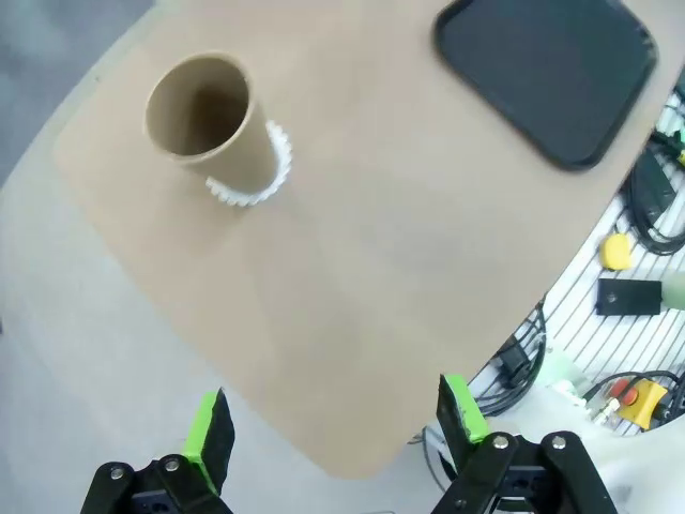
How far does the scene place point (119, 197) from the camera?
0.408 metres

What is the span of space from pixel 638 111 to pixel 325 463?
602 mm

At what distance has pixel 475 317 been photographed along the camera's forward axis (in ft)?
1.287

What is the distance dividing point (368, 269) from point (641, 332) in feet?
1.712

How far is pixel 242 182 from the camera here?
339mm

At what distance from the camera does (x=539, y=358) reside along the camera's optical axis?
49.6cm

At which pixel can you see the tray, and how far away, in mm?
(551,69), 397 mm

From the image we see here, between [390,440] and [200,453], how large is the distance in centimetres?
34.3

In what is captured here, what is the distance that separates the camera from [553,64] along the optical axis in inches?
15.63

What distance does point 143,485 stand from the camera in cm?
7.9

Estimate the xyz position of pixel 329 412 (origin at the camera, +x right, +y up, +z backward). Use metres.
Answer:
(-0.011, -0.161, -0.393)

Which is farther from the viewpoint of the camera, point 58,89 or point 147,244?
point 58,89

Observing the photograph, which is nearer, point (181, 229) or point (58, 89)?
point (181, 229)

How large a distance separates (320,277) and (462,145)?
212 millimetres

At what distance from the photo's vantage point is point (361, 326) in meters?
0.396

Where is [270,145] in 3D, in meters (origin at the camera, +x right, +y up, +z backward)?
(-0.062, 0.104, -0.334)

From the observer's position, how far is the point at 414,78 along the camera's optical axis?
1.321 ft

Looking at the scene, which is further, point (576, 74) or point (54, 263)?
point (54, 263)
